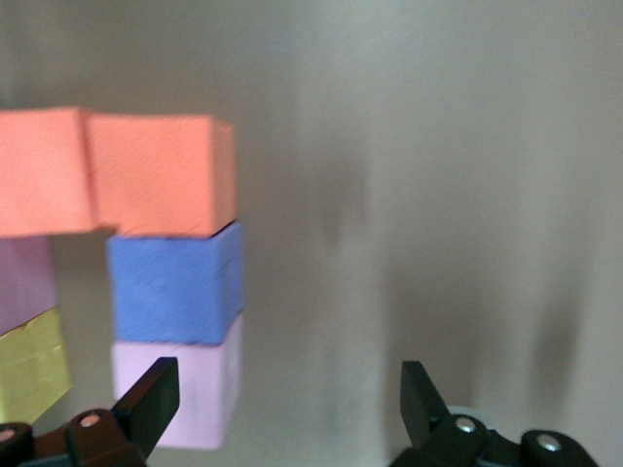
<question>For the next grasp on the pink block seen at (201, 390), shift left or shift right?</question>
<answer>Left.</answer>
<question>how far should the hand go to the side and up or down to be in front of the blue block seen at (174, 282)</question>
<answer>Left: 6.3 centimetres and up: 3.6 centimetres.</answer>
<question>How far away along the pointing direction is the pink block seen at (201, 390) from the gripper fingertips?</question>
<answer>Around 3.6 centimetres.</answer>
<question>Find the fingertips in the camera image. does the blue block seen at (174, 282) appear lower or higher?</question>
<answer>Higher.</answer>
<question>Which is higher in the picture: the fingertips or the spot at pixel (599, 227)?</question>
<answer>The spot at pixel (599, 227).</answer>
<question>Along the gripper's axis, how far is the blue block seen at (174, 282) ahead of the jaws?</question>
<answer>Around 3.6 centimetres.</answer>
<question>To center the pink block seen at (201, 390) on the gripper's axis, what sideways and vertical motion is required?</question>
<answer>Left: 5.1 centimetres and down: 2.4 centimetres.</answer>
